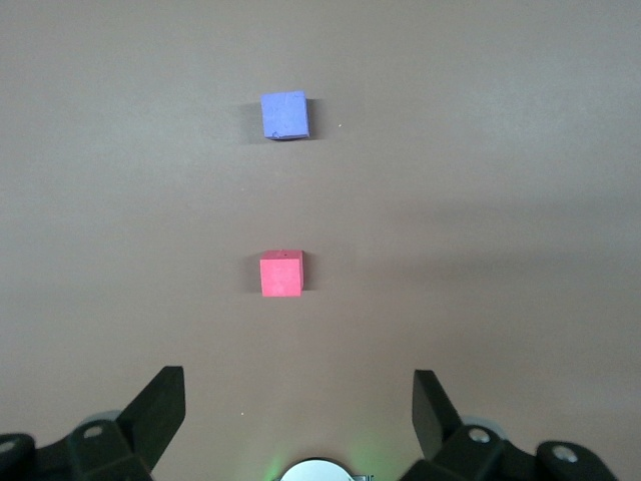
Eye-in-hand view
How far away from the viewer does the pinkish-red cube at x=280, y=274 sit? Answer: 58.9 cm
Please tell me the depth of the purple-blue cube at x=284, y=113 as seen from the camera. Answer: 53.9 cm
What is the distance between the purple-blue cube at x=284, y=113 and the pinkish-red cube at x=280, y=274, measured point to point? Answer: 23.2 cm
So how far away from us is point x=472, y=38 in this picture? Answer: 57.1 cm
